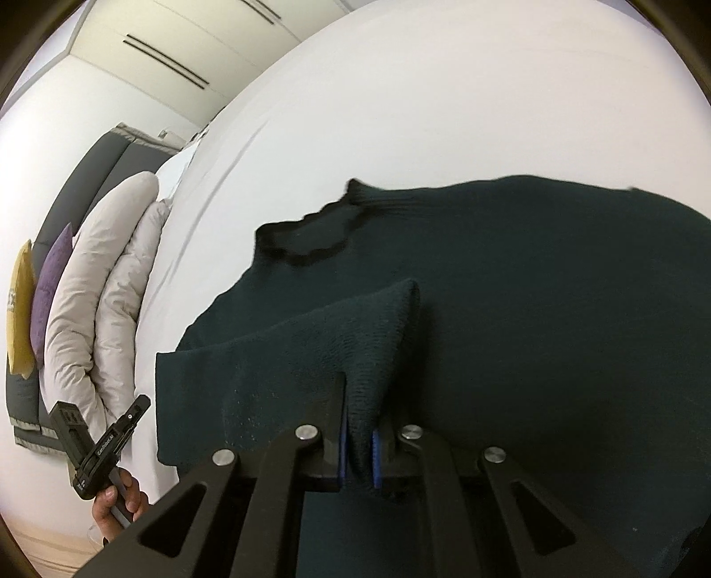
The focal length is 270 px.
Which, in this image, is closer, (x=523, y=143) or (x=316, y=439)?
(x=316, y=439)

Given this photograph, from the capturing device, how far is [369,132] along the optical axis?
0.802 ft

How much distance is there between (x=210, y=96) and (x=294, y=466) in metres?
2.73

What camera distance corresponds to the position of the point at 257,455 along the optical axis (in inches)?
2.80

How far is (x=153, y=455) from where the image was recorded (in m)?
0.30

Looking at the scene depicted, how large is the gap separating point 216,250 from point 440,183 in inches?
11.93

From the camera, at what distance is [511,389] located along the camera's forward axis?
0.10 meters

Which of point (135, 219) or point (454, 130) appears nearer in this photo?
point (454, 130)

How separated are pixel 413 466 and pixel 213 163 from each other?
72.0 cm

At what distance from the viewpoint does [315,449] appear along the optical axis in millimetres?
77

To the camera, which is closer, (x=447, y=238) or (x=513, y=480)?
(x=513, y=480)

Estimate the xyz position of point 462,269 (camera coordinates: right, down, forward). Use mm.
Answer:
(53, -17, 124)

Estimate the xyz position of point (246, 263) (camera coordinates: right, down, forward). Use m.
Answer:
(-0.114, -0.045, 0.280)

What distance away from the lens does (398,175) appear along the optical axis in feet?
0.66

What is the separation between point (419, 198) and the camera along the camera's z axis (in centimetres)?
14.7

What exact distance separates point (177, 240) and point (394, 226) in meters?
0.51

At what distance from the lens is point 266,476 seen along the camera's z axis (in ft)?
0.20
